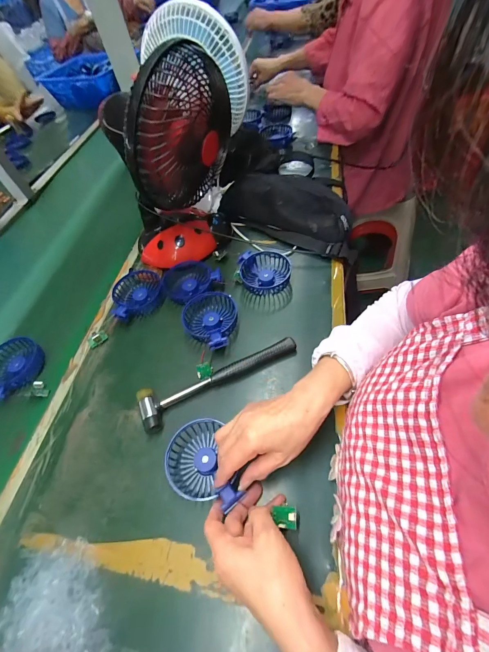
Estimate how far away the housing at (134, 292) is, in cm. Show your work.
Edge pixels: (138, 269), (137, 317)
Actual size ≈ 9.0 cm
Size in the image = √((138 − 137)² + (317 − 269)²) = 48 px
Focal length ≈ 300 px
Distance = focal length × actual size ÷ size in the image = 300 × 9.0 ÷ 48 = 56.2 cm
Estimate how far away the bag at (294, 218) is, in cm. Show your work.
Edge pixels: (219, 205), (354, 252)
Actual size ≈ 29.4 cm
Size in the image = √((354 − 219)² + (252 − 205)²) = 143 px
Distance = focal length × actual size ÷ size in the image = 300 × 29.4 ÷ 143 = 61.7 cm
